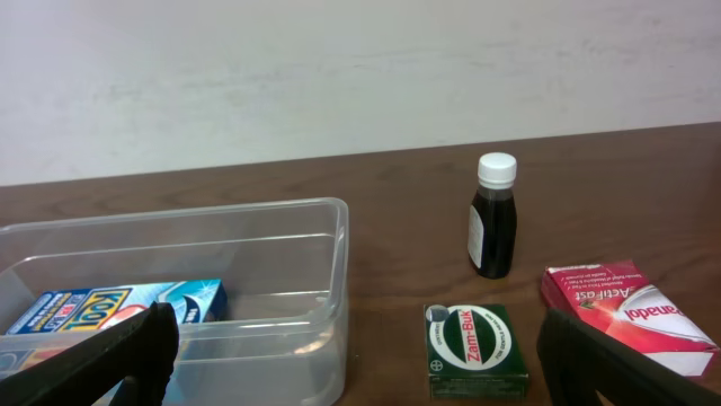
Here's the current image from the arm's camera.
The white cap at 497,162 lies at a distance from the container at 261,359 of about 0.220 meters.
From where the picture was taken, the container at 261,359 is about 0.204 meters away.
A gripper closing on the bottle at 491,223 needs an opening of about 0.038 meters.
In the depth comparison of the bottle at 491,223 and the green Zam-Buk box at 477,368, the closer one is the green Zam-Buk box.
